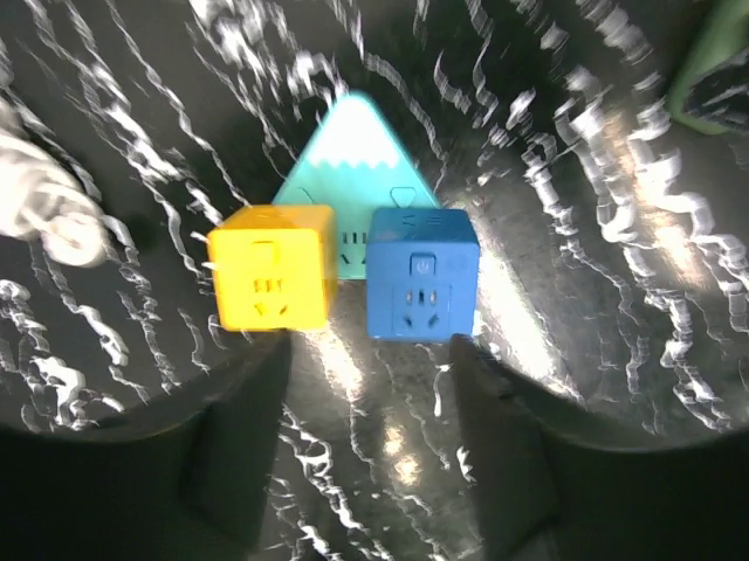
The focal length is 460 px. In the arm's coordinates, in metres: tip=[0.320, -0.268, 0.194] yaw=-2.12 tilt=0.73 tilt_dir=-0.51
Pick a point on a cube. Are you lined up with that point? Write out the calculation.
Cube: at (272, 254)
Going straight down, the gripper lands at: (378, 295)
Gap right in the image ≈ -0.057 m
Gap up in the image ≈ 0.022 m
Image right, in the arm's axes = (cos(yaw), sin(yaw)) = (cos(-2.12), sin(-2.12)) = (-0.522, -0.853)
Image up, in the arm's axes = (-sin(yaw), cos(yaw)) = (0.853, -0.522)
Move = gap right * image right + gap up * image up = -0.057 * (-0.522, -0.853) + 0.022 * (0.853, -0.522) = (0.049, 0.037) m
Target = tip + move = (0.320, -0.268) + (0.049, 0.037) = (0.369, -0.231) m
Distance to move = sqrt(0.049^2 + 0.037^2) = 0.061 m
Lined up (within 0.02 m)? 0.061 >= 0.02, so no
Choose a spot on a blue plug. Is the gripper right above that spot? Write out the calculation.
Blue plug: at (423, 250)
Going straight down, the gripper lands at: (378, 295)
Gap right in the image ≈ 0.022 m
Gap up in the image ≈ 0.025 m
Image right, in the arm's axes = (cos(yaw), sin(yaw)) = (cos(-2.12), sin(-2.12)) = (-0.522, -0.853)
Image up, in the arm's axes = (-sin(yaw), cos(yaw)) = (0.853, -0.522)
Move = gap right * image right + gap up * image up = 0.022 * (-0.522, -0.853) + 0.025 * (0.853, -0.522) = (0.010, -0.032) m
Target = tip + move = (0.320, -0.268) + (0.010, -0.032) = (0.330, -0.300) m
Distance to move = sqrt(0.010^2 + (-0.032)^2) = 0.034 m
Lined up (within 0.02 m)? 0.034 >= 0.02, so no
